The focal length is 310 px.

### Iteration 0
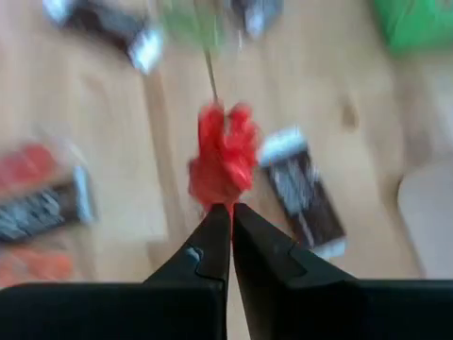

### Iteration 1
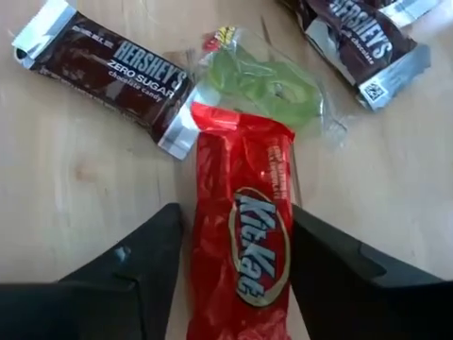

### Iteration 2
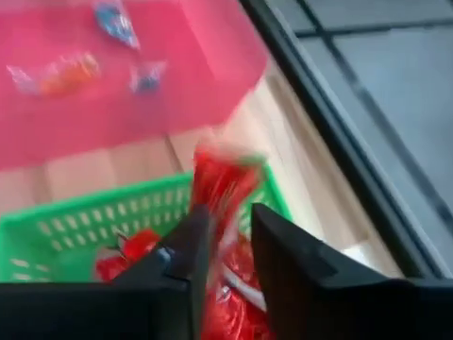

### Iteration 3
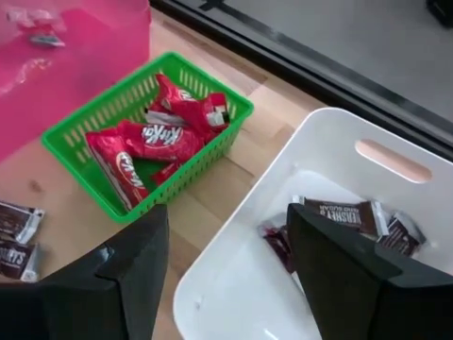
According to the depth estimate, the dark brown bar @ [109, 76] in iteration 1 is 111 millimetres from the camera.
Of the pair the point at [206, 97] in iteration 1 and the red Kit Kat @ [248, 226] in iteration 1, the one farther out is the point at [206, 97] in iteration 1.
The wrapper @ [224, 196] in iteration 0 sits 118 millimetres from the camera.
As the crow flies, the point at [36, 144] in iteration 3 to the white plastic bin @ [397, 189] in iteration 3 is 343 millimetres.
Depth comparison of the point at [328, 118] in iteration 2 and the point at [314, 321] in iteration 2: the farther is the point at [328, 118] in iteration 2.
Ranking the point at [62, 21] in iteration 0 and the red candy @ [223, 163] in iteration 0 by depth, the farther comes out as the point at [62, 21] in iteration 0.
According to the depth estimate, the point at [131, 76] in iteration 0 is 198 millimetres from the camera.
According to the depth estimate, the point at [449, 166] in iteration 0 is 199 millimetres from the camera.
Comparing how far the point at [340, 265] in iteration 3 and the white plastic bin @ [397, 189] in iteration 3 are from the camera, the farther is the white plastic bin @ [397, 189] in iteration 3.
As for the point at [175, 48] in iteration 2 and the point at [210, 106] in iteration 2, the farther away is the point at [175, 48] in iteration 2.
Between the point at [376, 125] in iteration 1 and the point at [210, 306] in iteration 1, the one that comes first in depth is the point at [210, 306] in iteration 1.
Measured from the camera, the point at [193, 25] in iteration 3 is 407 millimetres away.
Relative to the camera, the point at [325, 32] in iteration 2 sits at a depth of 1787 millimetres.
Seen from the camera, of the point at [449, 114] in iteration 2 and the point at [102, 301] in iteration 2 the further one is the point at [449, 114] in iteration 2.
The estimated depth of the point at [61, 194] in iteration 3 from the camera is 280 millimetres.
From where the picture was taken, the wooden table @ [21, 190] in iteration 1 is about 105 millimetres away.
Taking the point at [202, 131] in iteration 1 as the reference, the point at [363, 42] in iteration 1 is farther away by 24 millimetres.
